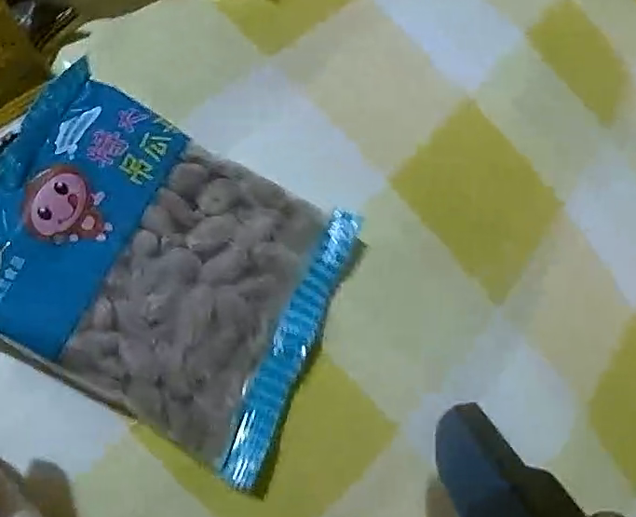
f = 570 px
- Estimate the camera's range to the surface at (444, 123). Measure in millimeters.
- 200 millimeters
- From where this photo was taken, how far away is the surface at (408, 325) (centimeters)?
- 17.5 centimeters
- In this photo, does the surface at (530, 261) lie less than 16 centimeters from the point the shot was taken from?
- nope
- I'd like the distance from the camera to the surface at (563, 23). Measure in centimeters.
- 24.2 centimeters
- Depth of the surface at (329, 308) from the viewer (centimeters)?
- 16.7 centimeters
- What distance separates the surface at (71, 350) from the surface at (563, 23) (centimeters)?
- 25.1 centimeters
